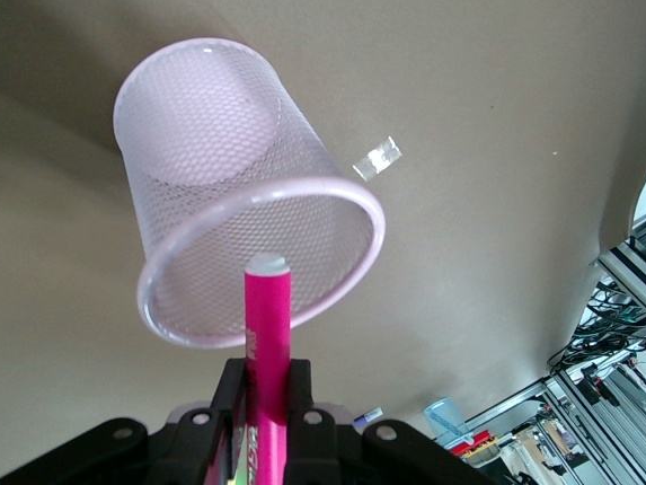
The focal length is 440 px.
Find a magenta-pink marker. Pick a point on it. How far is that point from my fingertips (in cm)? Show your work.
Where the fingertips would meet: at (267, 384), depth ~ 16.4 cm
Magenta-pink marker: at (266, 270), depth ~ 13.5 cm
Forward = object depth - fingertip depth = 13.5 - 16.4 = -2.9 cm
Right of the fingertips ~ 0.2 cm
Down from the fingertips ~ -4.7 cm
Straight-line distance = sqrt(forward**2 + right**2 + down**2) = sqrt((-2.9)**2 + 0.2**2 + (-4.7)**2) = 5.5 cm
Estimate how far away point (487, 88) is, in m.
0.28
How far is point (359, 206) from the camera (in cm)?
14.9
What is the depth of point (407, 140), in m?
0.28
